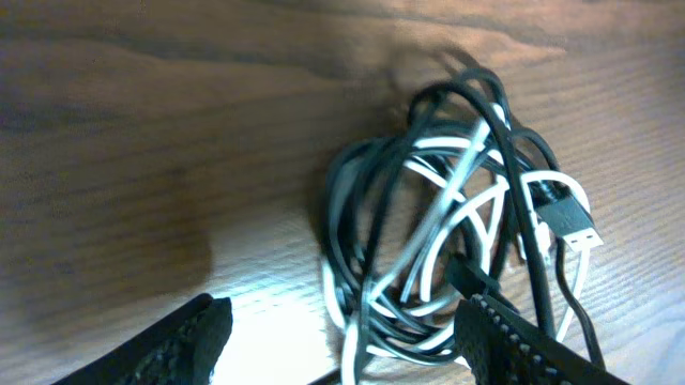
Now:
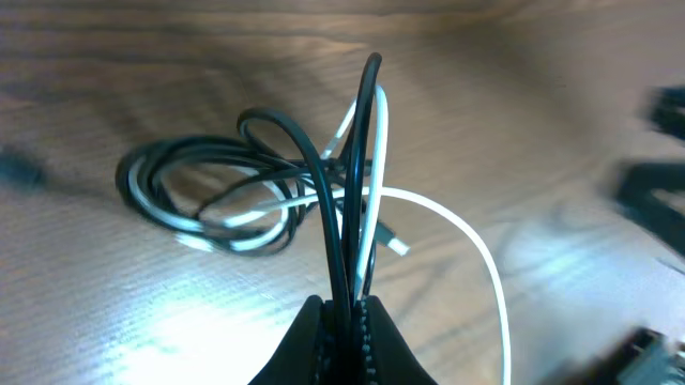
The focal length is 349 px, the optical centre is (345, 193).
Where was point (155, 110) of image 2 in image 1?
[224, 152]
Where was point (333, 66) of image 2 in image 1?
[513, 84]
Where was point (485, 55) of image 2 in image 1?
out of view
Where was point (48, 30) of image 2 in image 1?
out of view
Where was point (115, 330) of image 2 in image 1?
out of view
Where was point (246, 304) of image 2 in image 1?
out of view
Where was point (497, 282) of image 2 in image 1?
out of view
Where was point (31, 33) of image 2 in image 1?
out of view
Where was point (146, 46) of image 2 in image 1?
[218, 27]
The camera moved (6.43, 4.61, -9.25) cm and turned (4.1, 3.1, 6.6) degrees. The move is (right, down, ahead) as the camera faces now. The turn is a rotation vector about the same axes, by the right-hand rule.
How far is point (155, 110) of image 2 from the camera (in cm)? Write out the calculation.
Match in image 1: (224, 152)
Lens distortion: small
Without the rotation = (224, 152) rotated by (-4.1, -3.1, -6.6) degrees = (200, 192)
Parallax in y = 192 − 110 = 82 px
Pixels from centre = 192 − 193 = -1 px
Depth = (focal length × move down − pixels from centre × move ahead) ÷ parallax = (349 × 4.61 − (-1) × (-9.25)) ÷ 82 = (1608.89 − 9.25) ÷ 82 = 1599.64 ÷ 82 = 19.5 cm
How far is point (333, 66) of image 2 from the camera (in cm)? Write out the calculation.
Match in image 1: (513, 84)
Lens distortion: small
Without the rotation = (513, 84) rotated by (-4.1, -3.1, -6.6) degrees = (476, 96)
Parallax in x = 476 − 333 = 143 px
Pixels from centre = 476 − 345 = 131 px
Depth = (focal length × move right − pixels from centre × move ahead) ÷ parallax = (349 × 6.43 − 131 × (-9.25)) ÷ 143 = (2244.07 − (-1211.75)) ÷ 143 = 3455.82 ÷ 143 = 24.2 cm
